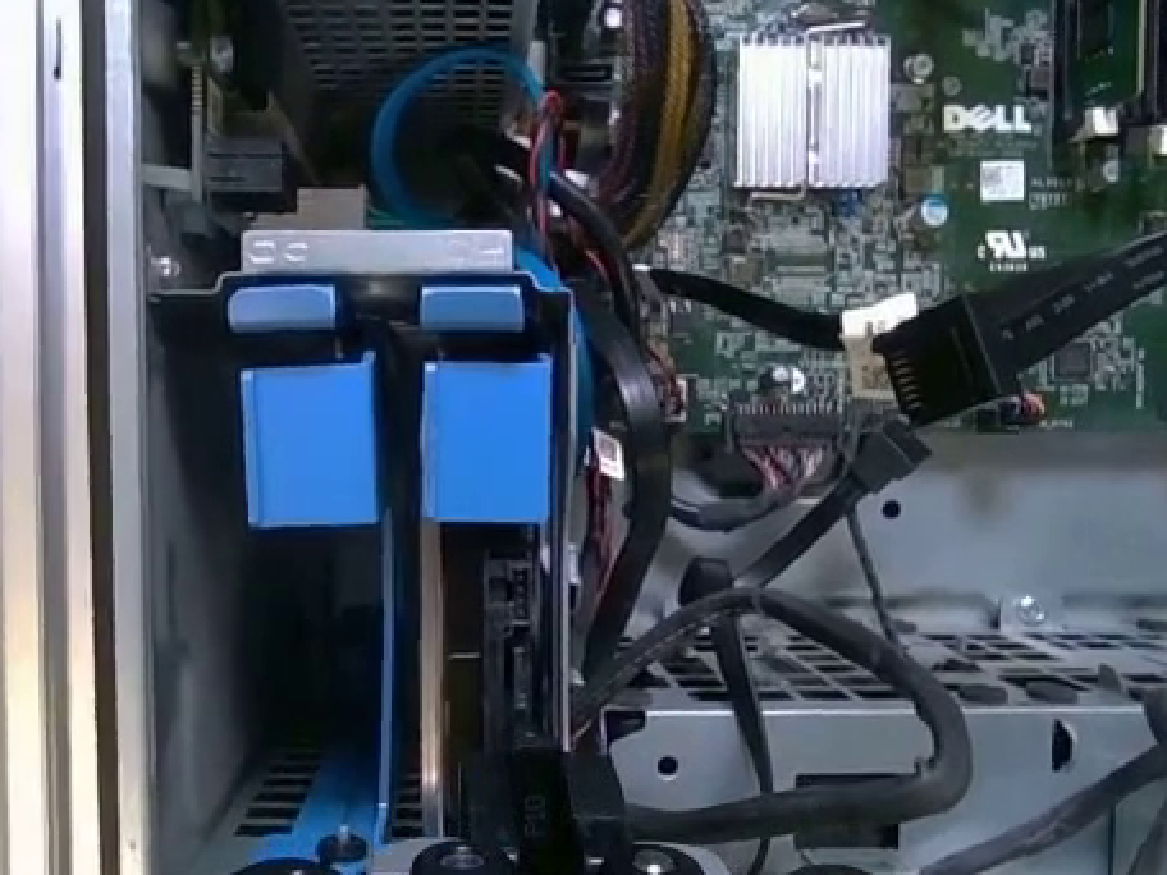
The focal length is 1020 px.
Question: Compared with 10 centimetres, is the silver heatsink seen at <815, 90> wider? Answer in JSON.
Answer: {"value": false}

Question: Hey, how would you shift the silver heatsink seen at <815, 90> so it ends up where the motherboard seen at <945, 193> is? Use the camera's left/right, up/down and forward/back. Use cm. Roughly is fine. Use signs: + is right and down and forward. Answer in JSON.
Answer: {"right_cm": 4, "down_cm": 3, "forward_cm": 1}

